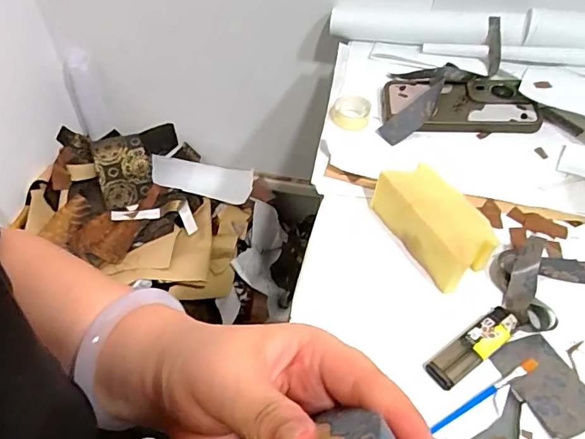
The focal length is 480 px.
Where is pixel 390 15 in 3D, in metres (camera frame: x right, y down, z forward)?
(0.122, -0.254, 0.602)

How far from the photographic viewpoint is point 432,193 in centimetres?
40.0

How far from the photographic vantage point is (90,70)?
83.1 cm

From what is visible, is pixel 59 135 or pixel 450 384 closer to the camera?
pixel 450 384

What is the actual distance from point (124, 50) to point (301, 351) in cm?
71.3

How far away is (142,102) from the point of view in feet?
2.837

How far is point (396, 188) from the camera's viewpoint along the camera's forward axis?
40.7cm

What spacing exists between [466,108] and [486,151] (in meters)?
0.053

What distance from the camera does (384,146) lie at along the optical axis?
0.518 meters

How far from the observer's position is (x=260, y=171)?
929 mm

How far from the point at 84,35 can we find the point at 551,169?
709 mm

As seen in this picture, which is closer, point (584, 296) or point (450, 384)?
point (450, 384)

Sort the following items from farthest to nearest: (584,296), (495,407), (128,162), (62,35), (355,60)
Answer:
(128,162)
(62,35)
(355,60)
(584,296)
(495,407)

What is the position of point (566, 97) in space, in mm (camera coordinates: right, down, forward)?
(297, -132, 528)

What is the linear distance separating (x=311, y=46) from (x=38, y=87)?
19.75 inches

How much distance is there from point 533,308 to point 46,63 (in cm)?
82.6

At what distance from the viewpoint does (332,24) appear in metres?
0.637

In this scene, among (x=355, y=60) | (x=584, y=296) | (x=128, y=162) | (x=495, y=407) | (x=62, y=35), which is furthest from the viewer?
(x=128, y=162)

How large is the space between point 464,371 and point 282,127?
22.73 inches

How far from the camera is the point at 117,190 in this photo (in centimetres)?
88.5

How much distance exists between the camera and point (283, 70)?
744 mm

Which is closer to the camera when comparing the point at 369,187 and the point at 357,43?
the point at 369,187

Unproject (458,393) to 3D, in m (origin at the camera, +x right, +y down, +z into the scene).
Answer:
(0.116, 0.122, 0.340)
